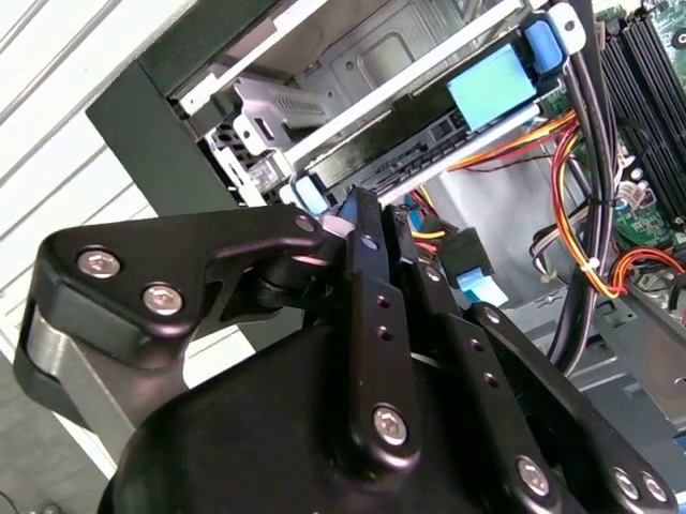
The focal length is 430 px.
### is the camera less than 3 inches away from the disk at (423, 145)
no

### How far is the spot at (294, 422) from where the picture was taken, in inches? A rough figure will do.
approx. 3 inches

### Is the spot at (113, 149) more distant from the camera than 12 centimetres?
yes

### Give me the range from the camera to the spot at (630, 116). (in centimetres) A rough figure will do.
approx. 27 centimetres

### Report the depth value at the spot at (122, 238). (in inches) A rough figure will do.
approx. 3 inches

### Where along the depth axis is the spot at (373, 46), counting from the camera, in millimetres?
approx. 305 millimetres

